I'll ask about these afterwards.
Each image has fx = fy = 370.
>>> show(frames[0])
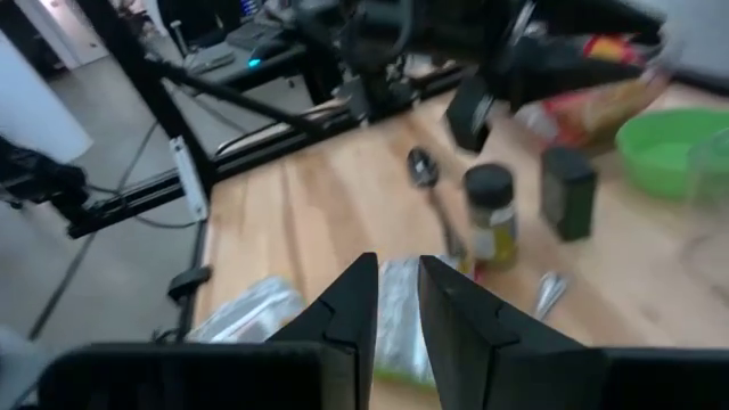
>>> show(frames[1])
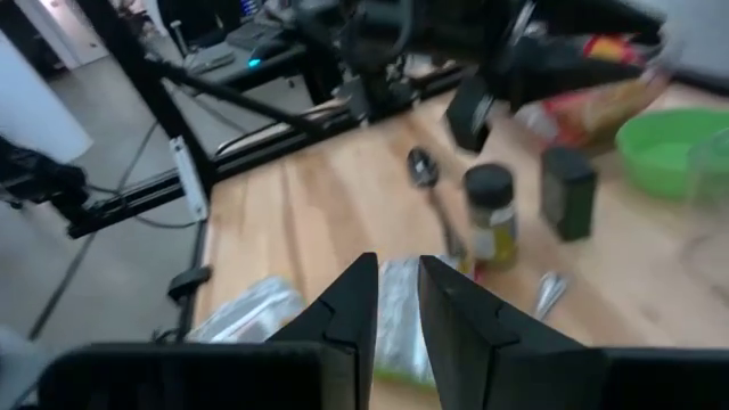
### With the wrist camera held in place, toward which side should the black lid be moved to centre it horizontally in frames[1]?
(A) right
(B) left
(B) left

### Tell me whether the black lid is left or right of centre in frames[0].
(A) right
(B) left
(A) right

